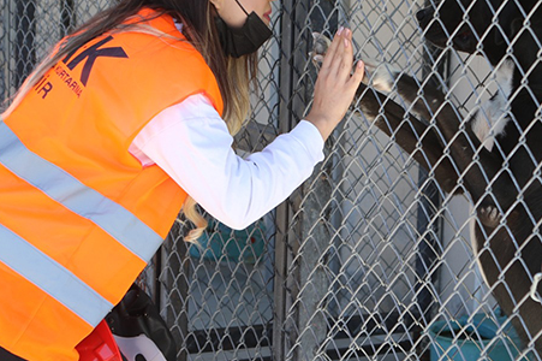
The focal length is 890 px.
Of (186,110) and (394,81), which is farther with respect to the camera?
(394,81)

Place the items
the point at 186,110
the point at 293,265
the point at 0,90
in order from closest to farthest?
the point at 186,110 < the point at 293,265 < the point at 0,90

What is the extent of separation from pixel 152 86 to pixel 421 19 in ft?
4.34

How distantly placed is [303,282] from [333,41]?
690mm

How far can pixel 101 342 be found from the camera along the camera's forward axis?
2.11 metres

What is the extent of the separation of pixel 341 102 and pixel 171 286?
1.06 meters

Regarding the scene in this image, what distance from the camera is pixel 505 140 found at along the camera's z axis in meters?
2.61

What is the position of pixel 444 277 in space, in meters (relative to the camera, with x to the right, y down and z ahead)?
(0.98, 0.55, 5.03)

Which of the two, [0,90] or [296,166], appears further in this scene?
[0,90]

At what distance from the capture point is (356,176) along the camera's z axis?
5.15 metres

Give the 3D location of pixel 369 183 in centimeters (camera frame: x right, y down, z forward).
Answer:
(28, 1, 250)

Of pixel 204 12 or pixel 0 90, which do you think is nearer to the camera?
pixel 204 12

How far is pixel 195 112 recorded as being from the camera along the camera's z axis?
1.80 metres

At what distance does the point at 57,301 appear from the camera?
6.26 feet

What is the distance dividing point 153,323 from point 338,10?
3.12 ft

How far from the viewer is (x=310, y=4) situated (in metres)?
2.31

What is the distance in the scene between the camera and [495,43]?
282 cm

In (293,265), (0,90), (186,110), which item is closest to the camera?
(186,110)

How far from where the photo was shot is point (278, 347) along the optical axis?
251 cm

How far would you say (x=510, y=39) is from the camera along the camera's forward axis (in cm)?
276

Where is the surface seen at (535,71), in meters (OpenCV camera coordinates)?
(0.81, -0.33, 2.68)

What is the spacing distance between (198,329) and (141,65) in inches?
135

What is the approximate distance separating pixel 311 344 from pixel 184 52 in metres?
0.94
